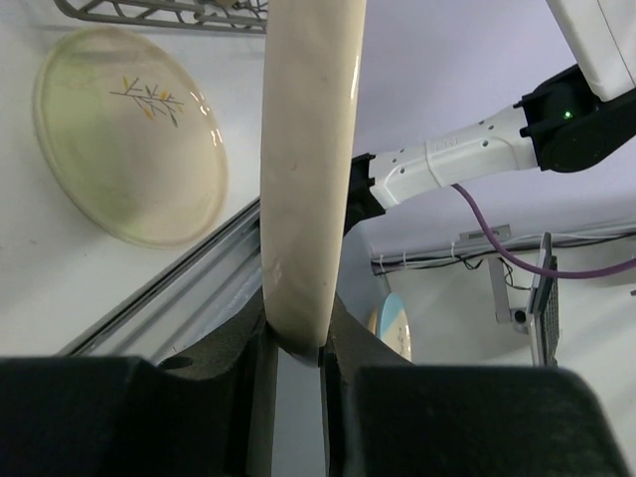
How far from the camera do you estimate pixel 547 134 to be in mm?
395

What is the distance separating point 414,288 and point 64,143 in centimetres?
78.0

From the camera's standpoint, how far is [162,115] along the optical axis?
395mm

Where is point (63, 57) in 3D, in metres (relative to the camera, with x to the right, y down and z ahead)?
(-0.204, -0.148, 0.309)

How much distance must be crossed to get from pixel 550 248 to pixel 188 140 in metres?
0.616

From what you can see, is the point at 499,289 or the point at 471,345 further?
the point at 471,345

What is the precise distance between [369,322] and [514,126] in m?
0.505

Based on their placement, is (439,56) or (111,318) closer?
(111,318)

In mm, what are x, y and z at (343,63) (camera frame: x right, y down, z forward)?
(5, -31, 68)

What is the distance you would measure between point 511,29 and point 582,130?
1.263ft

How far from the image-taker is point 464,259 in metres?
0.824

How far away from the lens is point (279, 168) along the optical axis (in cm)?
8.0

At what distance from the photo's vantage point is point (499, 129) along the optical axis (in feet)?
1.404

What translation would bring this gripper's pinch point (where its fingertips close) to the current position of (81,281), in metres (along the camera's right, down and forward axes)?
(-0.178, 0.014, 0.153)

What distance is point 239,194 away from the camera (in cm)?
50.4

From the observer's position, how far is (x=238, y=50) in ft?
1.818

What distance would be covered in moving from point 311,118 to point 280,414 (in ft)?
1.605

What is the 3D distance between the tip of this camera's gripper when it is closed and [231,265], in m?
0.328

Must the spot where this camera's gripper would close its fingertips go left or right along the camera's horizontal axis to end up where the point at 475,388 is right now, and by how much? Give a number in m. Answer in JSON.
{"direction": "right", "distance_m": 0.019}

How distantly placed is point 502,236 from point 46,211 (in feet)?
2.591

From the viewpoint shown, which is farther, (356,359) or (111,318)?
(111,318)

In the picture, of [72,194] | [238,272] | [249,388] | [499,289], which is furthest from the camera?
[499,289]

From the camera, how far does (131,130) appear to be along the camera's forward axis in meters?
0.359

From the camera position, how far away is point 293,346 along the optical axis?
0.102m

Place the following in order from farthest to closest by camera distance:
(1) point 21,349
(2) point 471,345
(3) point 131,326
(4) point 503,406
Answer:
(2) point 471,345 → (3) point 131,326 → (1) point 21,349 → (4) point 503,406

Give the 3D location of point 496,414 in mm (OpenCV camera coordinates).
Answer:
(14, 14, 31)

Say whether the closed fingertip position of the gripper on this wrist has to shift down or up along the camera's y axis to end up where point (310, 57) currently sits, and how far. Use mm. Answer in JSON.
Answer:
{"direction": "up", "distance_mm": 50}
